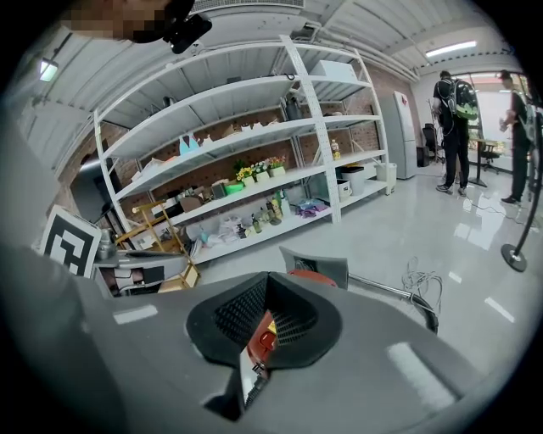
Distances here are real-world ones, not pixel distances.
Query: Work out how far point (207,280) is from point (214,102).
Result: 151.2 centimeters
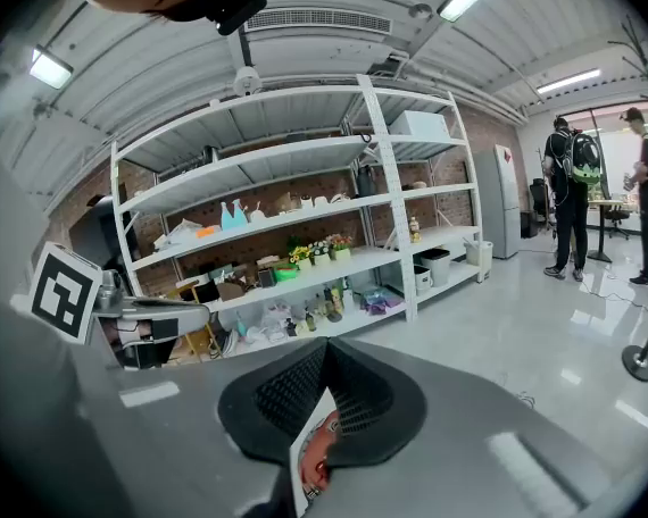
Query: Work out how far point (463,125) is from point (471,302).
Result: 162.1 centimeters
